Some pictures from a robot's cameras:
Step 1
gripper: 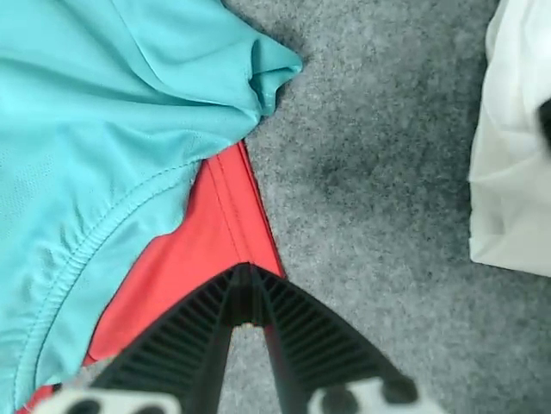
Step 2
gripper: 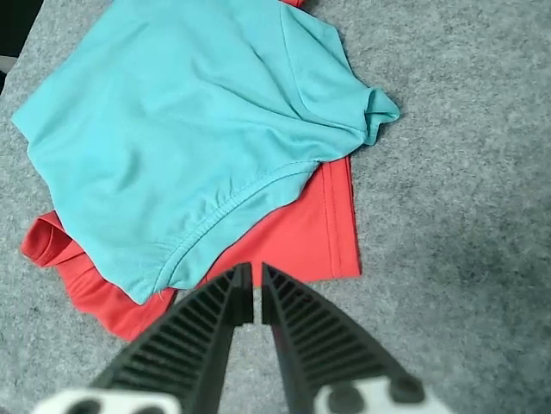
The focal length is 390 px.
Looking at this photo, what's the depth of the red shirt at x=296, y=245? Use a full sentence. Measured from the camera, the red shirt at x=296, y=245 is 0.262m away.
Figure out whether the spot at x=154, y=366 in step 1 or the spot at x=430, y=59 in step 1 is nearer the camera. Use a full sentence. Of the spot at x=430, y=59 in step 1 and the spot at x=154, y=366 in step 1, the camera is closer to the spot at x=154, y=366 in step 1.
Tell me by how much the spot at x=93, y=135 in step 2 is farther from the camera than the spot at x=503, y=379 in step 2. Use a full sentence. Depth-wise, the spot at x=93, y=135 in step 2 exceeds the spot at x=503, y=379 in step 2 by 0.098m.
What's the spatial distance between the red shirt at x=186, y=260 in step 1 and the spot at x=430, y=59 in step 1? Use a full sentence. The Euclidean distance from the red shirt at x=186, y=260 in step 1 to the spot at x=430, y=59 in step 1 measures 0.143m.
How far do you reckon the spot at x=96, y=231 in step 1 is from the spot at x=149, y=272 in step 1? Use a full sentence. The 3D distance between the spot at x=96, y=231 in step 1 and the spot at x=149, y=272 in step 1 comes to 0.031m.
